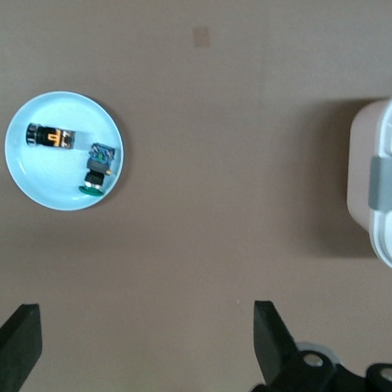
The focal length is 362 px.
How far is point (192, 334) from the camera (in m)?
0.62
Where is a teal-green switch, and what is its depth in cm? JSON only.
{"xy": [95, 168], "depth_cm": 54.3}
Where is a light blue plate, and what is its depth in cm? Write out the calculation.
Location: (34, 189)
Edges: (64, 91), (64, 211)
Size in pixels = 211 - 91 = 120 px
Physical size ≈ 18.5 cm
Depth = focal length * physical size / size in pixels = 362 * 18.5 / 120 = 55.8 cm
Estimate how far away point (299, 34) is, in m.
0.54
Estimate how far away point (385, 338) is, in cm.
60.6
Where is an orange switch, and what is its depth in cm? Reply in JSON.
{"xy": [53, 137], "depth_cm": 53.4}
